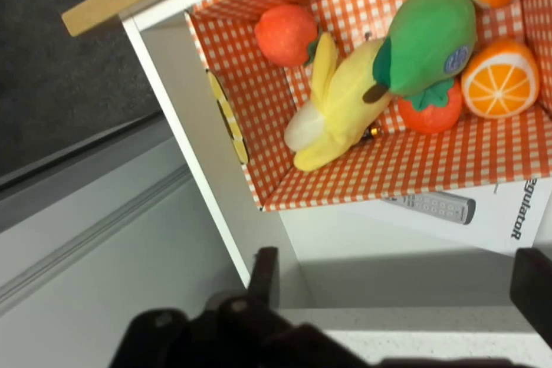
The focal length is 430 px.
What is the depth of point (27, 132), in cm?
179.4
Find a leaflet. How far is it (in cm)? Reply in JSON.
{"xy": [498, 223], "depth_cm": 40.1}
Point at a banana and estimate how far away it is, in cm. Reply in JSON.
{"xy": [338, 105], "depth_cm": 35.3}
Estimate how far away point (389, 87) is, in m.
0.32
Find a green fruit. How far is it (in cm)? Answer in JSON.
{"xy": [433, 43], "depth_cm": 29.5}
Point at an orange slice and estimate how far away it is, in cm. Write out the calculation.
Pixel: (499, 85)
Edges: (484, 47), (515, 115)
Size in the image = sqrt((515 - 484)^2 + (115 - 47)^2) = 75 px
Physical size ≈ 5.5 cm
Depth = focal length * physical size / size in the image = 430 * 5.5 / 75 = 31.5 cm
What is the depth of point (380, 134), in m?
0.40
